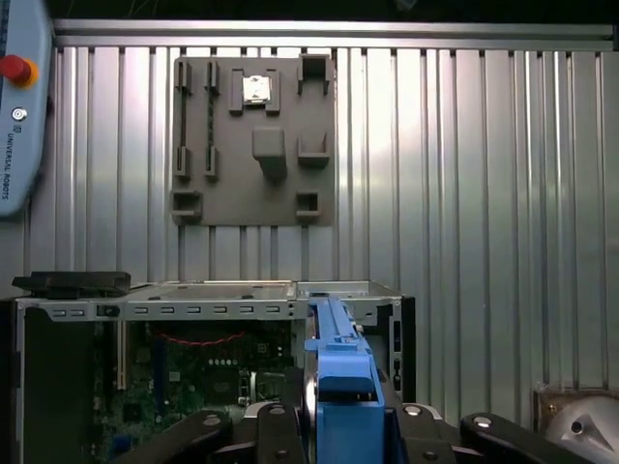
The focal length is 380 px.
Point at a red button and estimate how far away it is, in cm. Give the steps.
Pixel: (15, 70)
Opposite edges: (15, 55), (15, 84)
Size in the image = 84 - 55 = 29 px
Real size ≈ 3.2 cm
Distance = focal length · real size / size in the image = 380 · 3.2 / 29 = 41.9 cm
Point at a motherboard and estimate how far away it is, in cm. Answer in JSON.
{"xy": [162, 372], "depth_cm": 46.8}
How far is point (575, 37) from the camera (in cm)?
51.5
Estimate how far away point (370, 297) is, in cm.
33.8
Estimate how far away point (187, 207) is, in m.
0.47
